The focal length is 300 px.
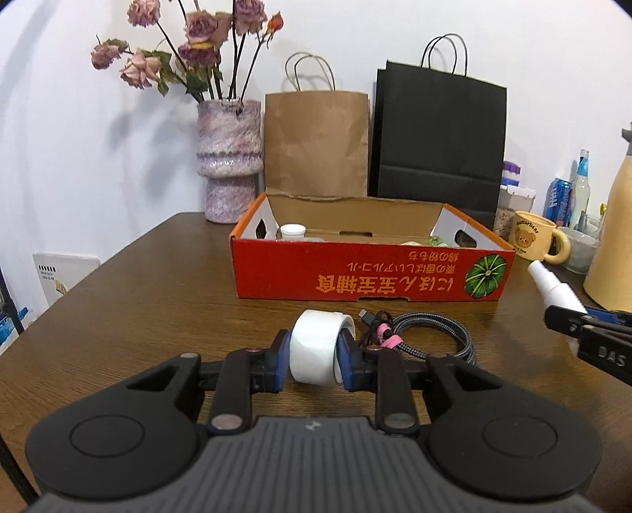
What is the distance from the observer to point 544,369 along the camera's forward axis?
211mm

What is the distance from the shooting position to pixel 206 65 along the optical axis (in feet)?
1.281

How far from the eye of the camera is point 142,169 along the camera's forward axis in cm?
63.8

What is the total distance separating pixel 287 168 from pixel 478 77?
0.501 meters

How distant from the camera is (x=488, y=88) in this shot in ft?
1.380

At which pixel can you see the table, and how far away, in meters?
(157, 295), 0.315 meters

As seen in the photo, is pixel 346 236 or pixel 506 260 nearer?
pixel 506 260

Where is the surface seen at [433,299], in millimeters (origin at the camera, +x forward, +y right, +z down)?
(325, 139, 43)

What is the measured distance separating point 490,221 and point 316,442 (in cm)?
60.6

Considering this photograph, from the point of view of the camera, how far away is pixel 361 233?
53.4 centimetres

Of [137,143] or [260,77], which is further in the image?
[137,143]

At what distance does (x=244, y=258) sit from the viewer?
0.971 feet

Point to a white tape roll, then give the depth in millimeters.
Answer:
(317, 346), 139 millimeters

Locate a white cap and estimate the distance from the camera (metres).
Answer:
[292, 230], 0.487 metres

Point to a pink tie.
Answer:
[392, 342]

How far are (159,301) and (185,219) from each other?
330 mm

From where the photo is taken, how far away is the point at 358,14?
465mm

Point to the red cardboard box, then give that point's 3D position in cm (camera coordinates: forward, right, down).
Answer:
(366, 272), at (30.5, 5.4, 1.0)

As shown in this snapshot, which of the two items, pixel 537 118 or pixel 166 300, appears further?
pixel 537 118

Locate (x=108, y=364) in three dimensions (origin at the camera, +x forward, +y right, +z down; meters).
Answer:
(0.204, -0.183, 0.090)

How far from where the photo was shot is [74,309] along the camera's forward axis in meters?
0.267

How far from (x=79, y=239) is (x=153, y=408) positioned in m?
0.997
